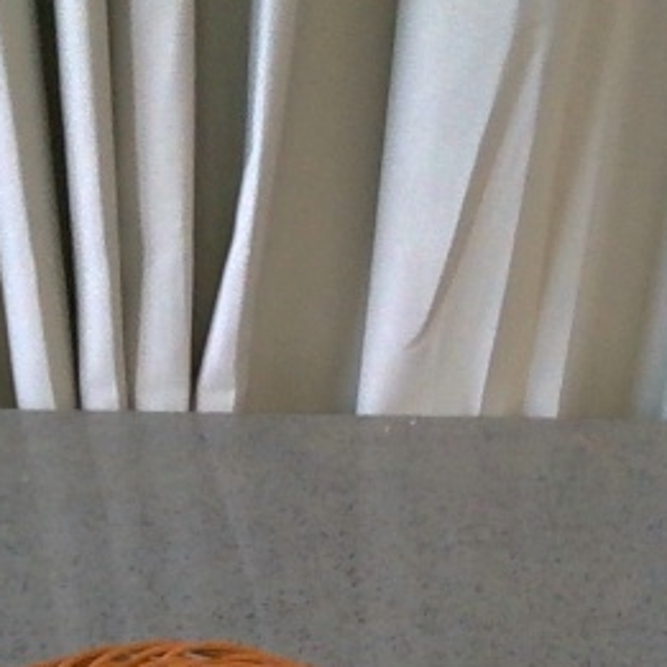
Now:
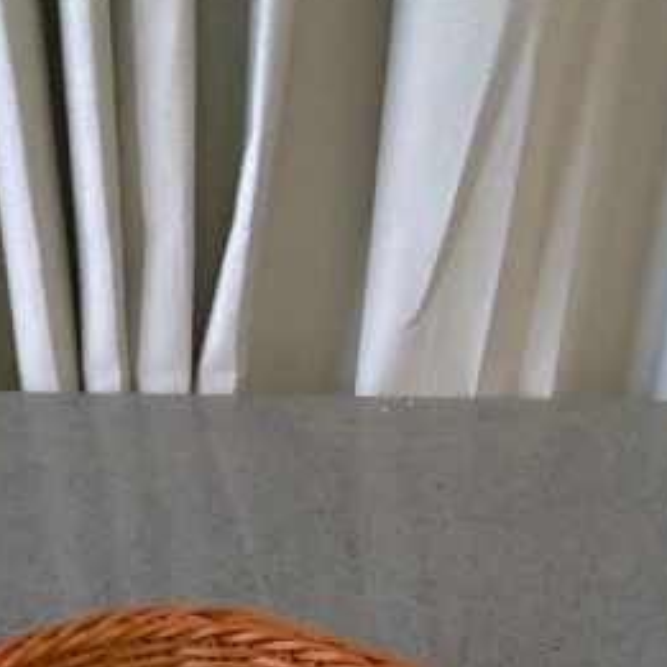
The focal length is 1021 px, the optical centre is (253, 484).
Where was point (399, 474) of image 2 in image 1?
[402, 496]
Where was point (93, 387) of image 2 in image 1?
[90, 404]
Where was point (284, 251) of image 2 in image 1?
[285, 268]
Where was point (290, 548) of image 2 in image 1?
[290, 574]
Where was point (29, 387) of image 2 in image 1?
[25, 404]
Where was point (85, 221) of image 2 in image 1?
[82, 236]
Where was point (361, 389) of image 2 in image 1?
[363, 408]
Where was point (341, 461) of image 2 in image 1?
[342, 482]
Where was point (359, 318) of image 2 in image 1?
[361, 335]
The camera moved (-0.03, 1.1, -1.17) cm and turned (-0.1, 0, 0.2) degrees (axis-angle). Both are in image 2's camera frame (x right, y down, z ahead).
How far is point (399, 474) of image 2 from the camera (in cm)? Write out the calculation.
In image 1: (402, 496)
Lens distortion: small
With the camera's turn undone = (402, 496) rotated by (0.1, 0, -0.2) degrees = (402, 494)
Shift in y = 494 − 474 = 20 px
Pixels from centre = 494 − 484 = 10 px
Depth = (focal length × move down − pixels from centre × move ahead) ÷ shift = (1021 × 1.1 − 10 × (-1.17)) ÷ 20 = (1123.1 − (-11.7)) ÷ 20 = 1134.8 ÷ 20 = 56.7 cm
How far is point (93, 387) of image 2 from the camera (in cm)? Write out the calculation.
In image 1: (90, 404)
Lens distortion: small
With the camera's turn undone = (90, 404) rotated by (0.1, 0, -0.2) degrees = (90, 403)
Shift in y = 403 − 387 = 16 px
Pixels from centre = 403 − 484 = -81 px
Depth = (focal length × move down − pixels from centre × move ahead) ÷ shift = (1021 × 1.1 − (-81) × (-1.17)) ÷ 16 = (1123.1 − 94.77) ÷ 16 = 1028.33 ÷ 16 = 64.3 cm
